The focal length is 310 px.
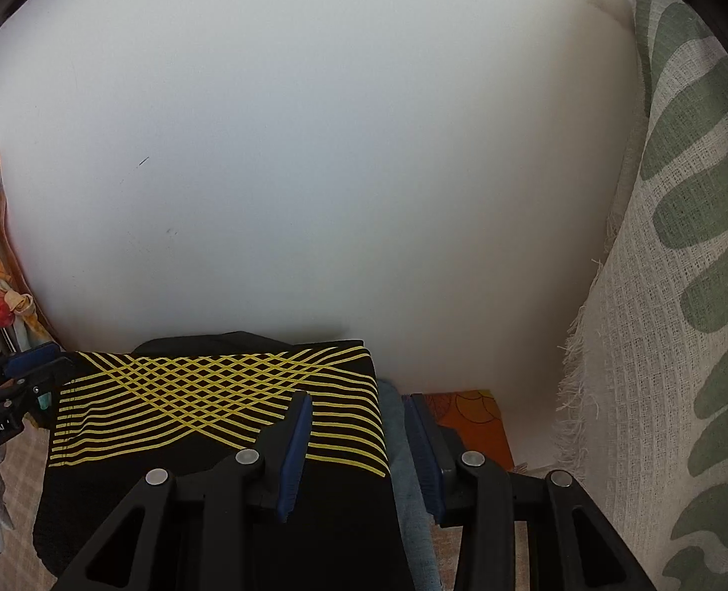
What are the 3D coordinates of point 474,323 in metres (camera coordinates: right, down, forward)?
(0.084, 0.021, 0.222)

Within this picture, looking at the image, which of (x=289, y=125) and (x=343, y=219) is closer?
(x=289, y=125)

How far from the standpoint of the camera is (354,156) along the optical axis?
0.496ft

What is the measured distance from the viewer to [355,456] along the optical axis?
12.6 centimetres

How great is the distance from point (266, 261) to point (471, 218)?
12.9 cm

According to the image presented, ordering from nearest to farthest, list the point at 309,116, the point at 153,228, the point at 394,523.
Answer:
1. the point at 394,523
2. the point at 309,116
3. the point at 153,228

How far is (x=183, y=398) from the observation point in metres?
0.164

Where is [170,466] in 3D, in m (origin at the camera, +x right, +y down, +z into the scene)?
(-0.109, 0.094, 0.128)

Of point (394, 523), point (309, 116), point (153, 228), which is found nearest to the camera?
point (394, 523)

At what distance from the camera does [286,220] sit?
0.171 m

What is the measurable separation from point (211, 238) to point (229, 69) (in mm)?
105

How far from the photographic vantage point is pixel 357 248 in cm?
18.4

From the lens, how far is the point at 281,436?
8.1cm

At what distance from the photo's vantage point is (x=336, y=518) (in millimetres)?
98

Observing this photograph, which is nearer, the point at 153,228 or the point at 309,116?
the point at 309,116

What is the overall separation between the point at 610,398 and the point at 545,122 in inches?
6.44

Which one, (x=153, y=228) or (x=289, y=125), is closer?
(x=289, y=125)

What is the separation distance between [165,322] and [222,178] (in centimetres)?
13.5

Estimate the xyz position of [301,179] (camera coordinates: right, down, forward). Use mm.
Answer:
(-33, -64, 158)

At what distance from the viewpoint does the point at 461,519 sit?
0.058 meters

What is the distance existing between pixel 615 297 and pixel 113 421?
328mm

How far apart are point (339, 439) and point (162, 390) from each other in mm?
127

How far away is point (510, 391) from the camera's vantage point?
275 millimetres
